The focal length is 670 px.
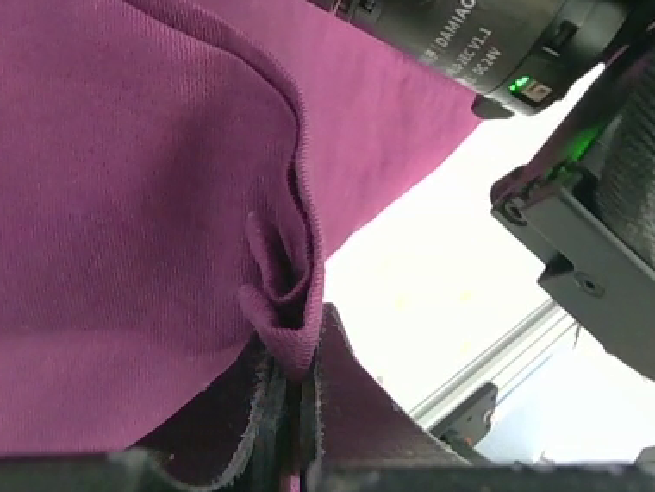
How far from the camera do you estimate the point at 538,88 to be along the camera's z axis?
0.448 feet

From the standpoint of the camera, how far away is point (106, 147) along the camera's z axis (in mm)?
157

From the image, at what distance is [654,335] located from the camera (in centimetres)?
13.3

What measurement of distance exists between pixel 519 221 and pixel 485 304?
18.99 inches

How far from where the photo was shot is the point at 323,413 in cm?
8.6

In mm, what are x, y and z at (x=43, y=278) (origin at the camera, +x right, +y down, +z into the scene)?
(-70, 8, 167)

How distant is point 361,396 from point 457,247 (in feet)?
1.464

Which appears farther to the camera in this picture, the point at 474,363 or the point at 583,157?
the point at 474,363

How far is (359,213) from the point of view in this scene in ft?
1.154

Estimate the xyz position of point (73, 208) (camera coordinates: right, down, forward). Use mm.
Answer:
(-61, -9, 162)

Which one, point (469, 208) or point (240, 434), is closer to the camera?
point (240, 434)

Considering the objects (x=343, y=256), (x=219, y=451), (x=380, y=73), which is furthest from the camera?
(x=343, y=256)

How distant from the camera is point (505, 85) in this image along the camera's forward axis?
13.9cm

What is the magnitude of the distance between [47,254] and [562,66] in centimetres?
12.6

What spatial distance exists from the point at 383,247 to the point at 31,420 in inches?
11.79

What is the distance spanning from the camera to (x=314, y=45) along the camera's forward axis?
0.888 feet

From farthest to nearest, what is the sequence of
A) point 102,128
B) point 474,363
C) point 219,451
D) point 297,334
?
1. point 474,363
2. point 102,128
3. point 297,334
4. point 219,451

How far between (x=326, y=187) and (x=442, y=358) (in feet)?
1.039

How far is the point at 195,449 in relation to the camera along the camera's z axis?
7.4 centimetres

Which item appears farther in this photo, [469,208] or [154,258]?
[469,208]

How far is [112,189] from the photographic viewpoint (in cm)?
16.0

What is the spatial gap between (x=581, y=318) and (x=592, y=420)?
2.646 ft

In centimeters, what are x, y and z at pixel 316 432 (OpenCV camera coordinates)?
(-0.1, 2.2, 8.0)
